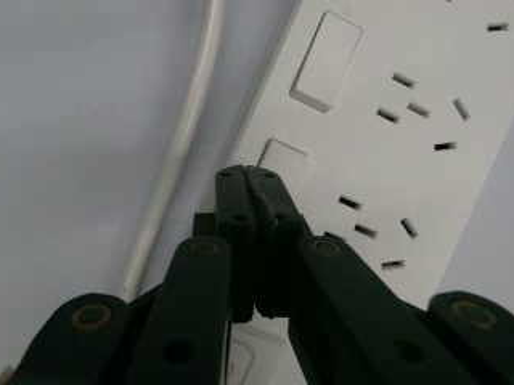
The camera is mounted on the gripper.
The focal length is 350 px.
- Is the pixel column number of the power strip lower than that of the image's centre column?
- No.
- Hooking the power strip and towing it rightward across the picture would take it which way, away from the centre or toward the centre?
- Away from the centre.
